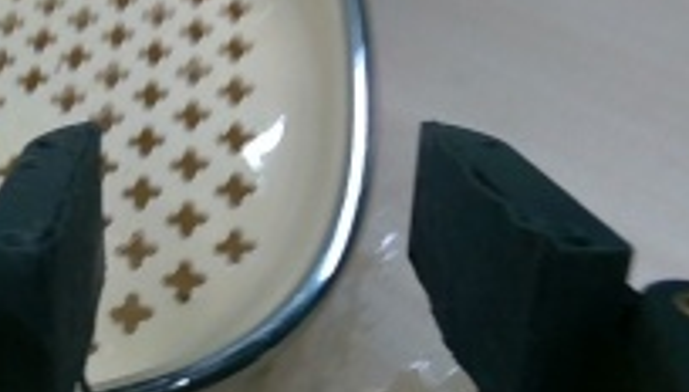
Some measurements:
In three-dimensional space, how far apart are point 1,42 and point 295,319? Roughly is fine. roughly 10 cm
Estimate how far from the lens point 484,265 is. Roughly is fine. roughly 8 cm
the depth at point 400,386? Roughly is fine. roughly 23 cm
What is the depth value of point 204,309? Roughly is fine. roughly 13 cm
